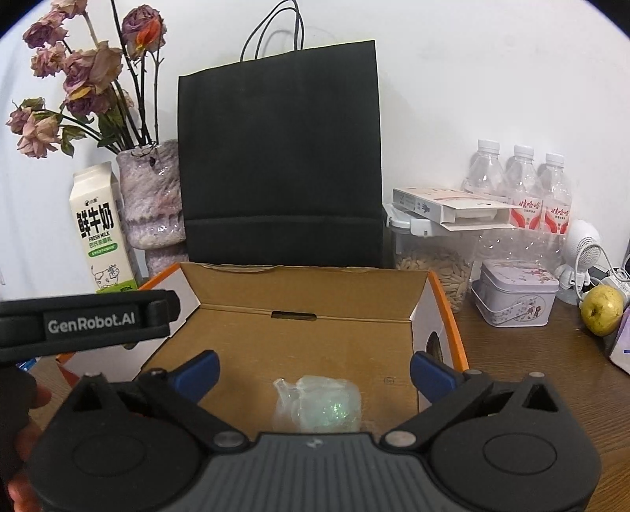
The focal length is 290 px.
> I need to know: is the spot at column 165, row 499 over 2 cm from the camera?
yes
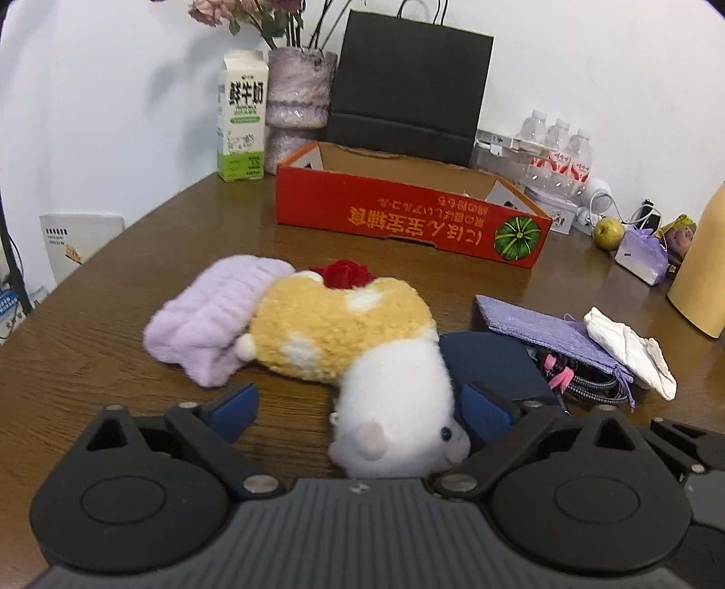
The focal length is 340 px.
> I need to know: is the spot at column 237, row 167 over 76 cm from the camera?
no
